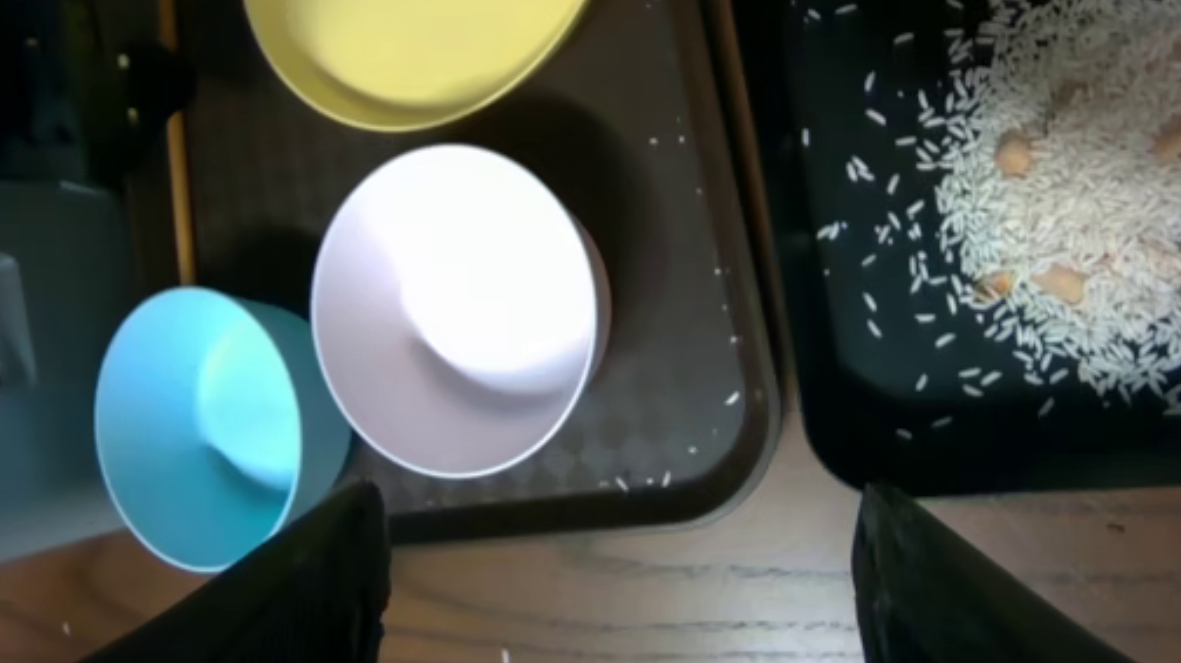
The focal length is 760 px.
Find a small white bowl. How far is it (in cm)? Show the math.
Pixel: (460, 282)
Opposite edges: (349, 418), (561, 206)
Apparent size = √((561 − 349)² + (418 − 206)²) = 300 px
True size ≈ 11.8 cm
Depth = focal length × true size ÷ apparent size = 760 × 11.8 ÷ 300 = 29.9 cm
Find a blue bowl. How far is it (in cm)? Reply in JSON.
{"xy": [221, 420], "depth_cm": 36.7}
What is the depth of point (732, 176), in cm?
27.8
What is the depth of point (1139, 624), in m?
0.236
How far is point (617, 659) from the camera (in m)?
0.300
